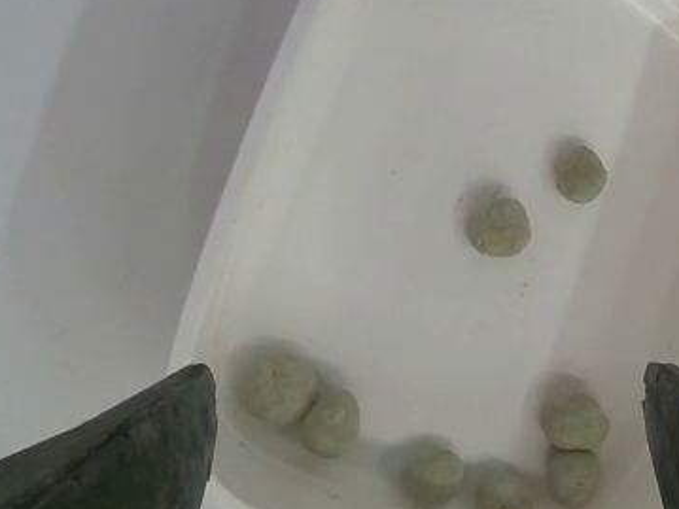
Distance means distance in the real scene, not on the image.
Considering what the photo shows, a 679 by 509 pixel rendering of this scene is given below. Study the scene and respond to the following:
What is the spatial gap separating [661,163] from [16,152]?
34.6 centimetres

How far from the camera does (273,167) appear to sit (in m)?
0.379

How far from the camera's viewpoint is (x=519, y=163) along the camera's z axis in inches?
16.01

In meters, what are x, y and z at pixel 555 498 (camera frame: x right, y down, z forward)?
(0.120, 0.136, 0.393)

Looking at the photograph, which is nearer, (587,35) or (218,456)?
(218,456)

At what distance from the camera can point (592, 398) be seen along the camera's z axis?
0.408 meters

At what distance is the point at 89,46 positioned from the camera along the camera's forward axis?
36.7 cm

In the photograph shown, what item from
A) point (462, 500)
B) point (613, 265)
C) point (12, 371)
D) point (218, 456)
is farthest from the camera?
point (613, 265)

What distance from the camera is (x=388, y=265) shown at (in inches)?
15.30

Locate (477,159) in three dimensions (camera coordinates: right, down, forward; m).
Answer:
(0.076, -0.052, 0.402)

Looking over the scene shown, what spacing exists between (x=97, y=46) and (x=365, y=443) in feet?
0.765

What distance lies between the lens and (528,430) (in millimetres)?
399

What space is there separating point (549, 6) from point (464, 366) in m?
0.210

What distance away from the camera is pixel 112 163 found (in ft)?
1.201

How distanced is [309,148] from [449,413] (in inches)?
6.22

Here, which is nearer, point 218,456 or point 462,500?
point 218,456

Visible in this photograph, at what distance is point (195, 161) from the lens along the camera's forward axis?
37.3 cm

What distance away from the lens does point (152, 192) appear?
14.52 inches

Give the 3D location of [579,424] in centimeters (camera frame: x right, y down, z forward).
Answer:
(13.0, 9.3, 38.4)

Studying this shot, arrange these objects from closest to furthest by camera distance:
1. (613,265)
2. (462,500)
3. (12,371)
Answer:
(12,371), (462,500), (613,265)

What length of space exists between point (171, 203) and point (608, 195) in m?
0.242

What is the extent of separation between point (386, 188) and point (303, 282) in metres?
0.066

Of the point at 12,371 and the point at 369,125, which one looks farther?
the point at 369,125
